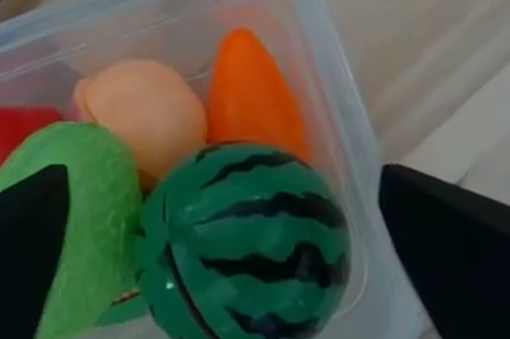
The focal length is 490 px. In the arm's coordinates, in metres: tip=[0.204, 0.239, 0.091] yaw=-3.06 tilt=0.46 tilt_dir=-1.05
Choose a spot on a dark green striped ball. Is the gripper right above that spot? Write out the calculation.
Dark green striped ball: at (249, 253)
Spot straight below the gripper: (235, 186)
Error right in the image: about 0.004 m
Error up in the image: about -0.015 m
Image right, in the arm's axes = (cos(yaw), sin(yaw)) = (cos(-3.06), sin(-3.06)) = (-0.997, -0.082)
Image up, in the arm's axes = (-sin(yaw), cos(yaw)) = (0.082, -0.997)
Move = error right * image right + error up * image up = 0.004 * (-0.997, -0.082) + (-0.015) * (0.082, -0.997) = (-0.005, 0.015) m
New position = tip + move = (0.204, 0.239) + (-0.005, 0.015) = (0.199, 0.254) m
Length of the move = sqrt((-0.005)^2 + 0.015^2) = 0.016 m
Lined up (within 0.02 m)? 0.016 < 0.02, so yes
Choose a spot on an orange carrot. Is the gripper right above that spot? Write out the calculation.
Orange carrot: at (255, 96)
Spot straight below the gripper: (235, 186)
Error right in the image: about 0.001 m
Error up in the image: about 0.028 m
Image right, in the arm's axes = (cos(yaw), sin(yaw)) = (cos(-3.06), sin(-3.06)) = (-0.997, -0.082)
Image up, in the arm's axes = (-sin(yaw), cos(yaw)) = (0.082, -0.997)
Move = error right * image right + error up * image up = 0.001 * (-0.997, -0.082) + 0.028 * (0.082, -0.997) = (0.001, -0.028) m
New position = tip + move = (0.204, 0.239) + (0.001, -0.028) = (0.205, 0.211) m
Length of the move = sqrt(0.001^2 + (-0.028)^2) = 0.028 m
Lined up (within 0.02 m)? 0.028 >= 0.02, so no
